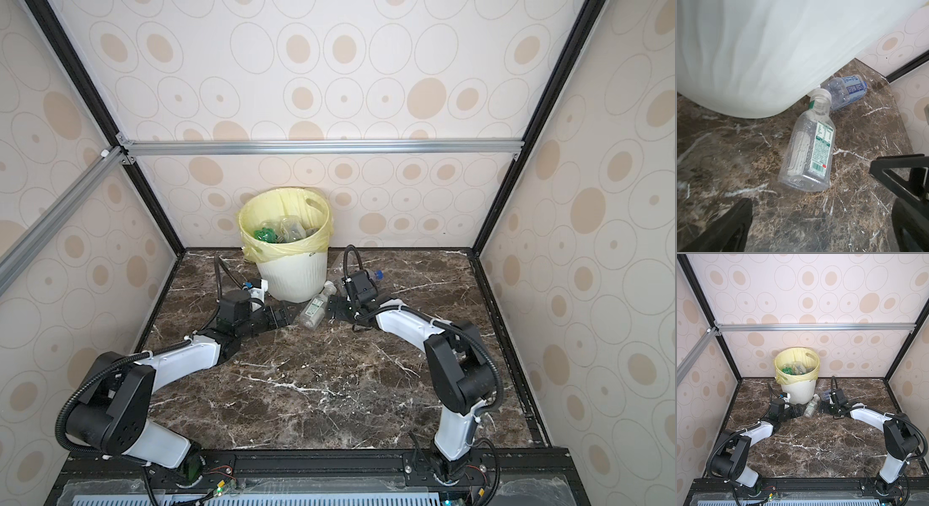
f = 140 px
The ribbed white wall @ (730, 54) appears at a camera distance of 10.6 centimeters.
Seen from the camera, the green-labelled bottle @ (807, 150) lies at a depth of 17.9 centimeters.
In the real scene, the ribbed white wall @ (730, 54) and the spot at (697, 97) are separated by 9.1 centimeters, point to point.
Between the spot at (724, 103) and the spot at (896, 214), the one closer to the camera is the spot at (896, 214).
